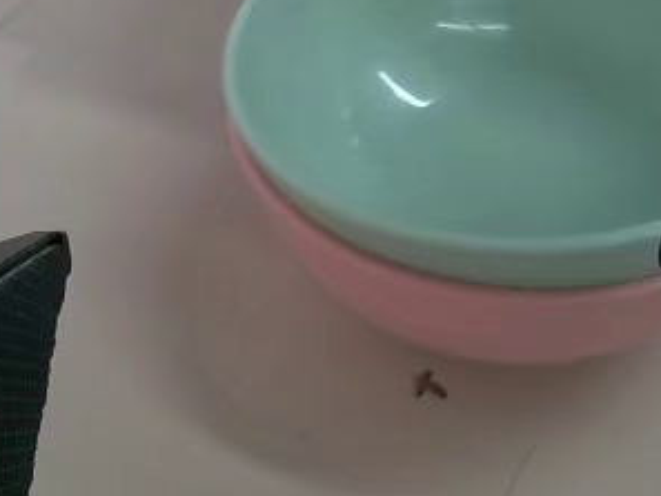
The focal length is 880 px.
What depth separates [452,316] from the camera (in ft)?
0.612

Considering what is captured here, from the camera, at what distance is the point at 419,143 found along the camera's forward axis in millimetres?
258

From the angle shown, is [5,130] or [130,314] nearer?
[130,314]

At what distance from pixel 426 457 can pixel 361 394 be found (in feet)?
0.074

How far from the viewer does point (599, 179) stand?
247 mm

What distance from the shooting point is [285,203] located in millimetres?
192

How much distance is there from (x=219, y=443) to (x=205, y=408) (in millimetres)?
11

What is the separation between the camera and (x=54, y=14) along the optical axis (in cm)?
36.0

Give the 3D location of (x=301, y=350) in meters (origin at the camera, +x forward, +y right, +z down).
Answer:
(0.234, -0.008, 0.027)

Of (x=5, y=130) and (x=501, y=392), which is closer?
(x=501, y=392)

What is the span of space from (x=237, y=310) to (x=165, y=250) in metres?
0.034

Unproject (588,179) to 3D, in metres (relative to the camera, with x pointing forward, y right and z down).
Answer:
(0.248, 0.071, -0.019)

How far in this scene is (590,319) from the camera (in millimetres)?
179

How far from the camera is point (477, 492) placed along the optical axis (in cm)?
20.5

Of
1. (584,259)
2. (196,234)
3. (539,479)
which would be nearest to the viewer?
(584,259)

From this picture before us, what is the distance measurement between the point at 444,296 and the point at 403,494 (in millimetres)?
53

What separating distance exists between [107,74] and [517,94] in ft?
0.509

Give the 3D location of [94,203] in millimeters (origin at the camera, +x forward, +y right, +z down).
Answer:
(280, -76, -14)

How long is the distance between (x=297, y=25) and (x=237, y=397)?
0.331 ft

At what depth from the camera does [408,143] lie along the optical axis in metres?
0.257

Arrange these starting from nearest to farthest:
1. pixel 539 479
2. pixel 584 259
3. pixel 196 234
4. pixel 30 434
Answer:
pixel 30 434
pixel 584 259
pixel 539 479
pixel 196 234

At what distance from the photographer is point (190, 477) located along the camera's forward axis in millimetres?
214

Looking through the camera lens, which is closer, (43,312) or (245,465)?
(43,312)
